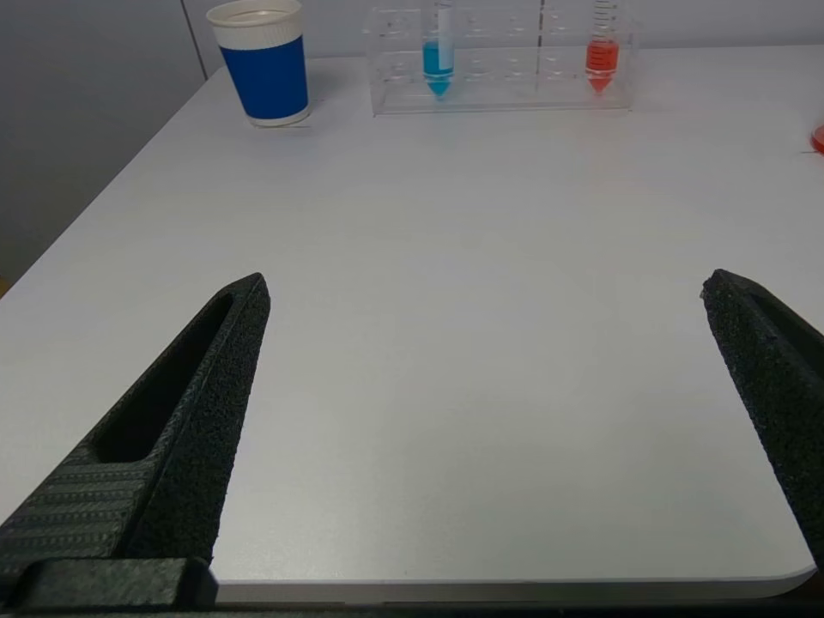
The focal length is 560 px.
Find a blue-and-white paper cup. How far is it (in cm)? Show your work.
Pixel: (262, 54)
Opposite edges: (228, 65), (304, 59)
Span in the image = √((304 - 228)² + (65 - 59)²) = 76 px
Real span ≈ 6.3 cm
Distance from the camera = focal length × real span / span in the image = 560 × 6.3 / 76 = 46.4 cm
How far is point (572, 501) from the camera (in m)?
0.225
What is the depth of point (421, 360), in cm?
28.5
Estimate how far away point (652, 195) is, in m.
0.399
